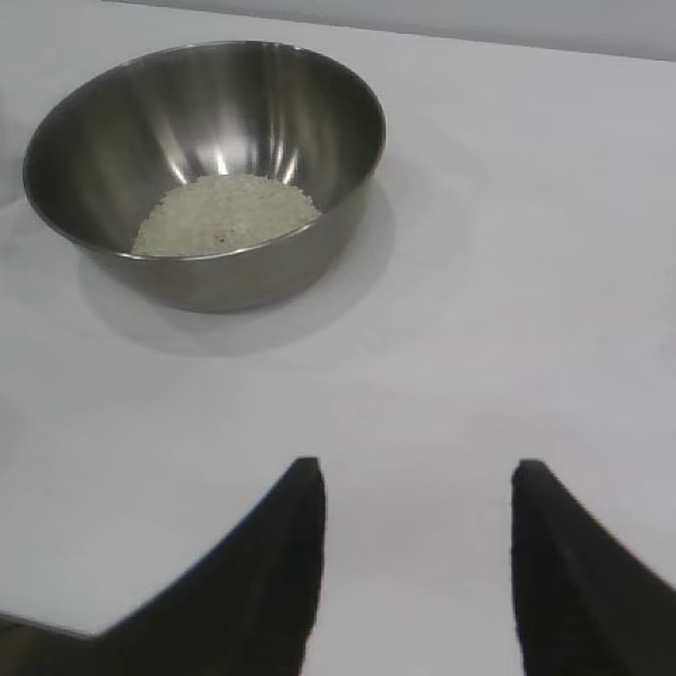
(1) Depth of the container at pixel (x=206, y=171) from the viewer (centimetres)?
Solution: 47.2 cm
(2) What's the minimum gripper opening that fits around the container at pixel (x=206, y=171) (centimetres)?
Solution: 18.1 cm
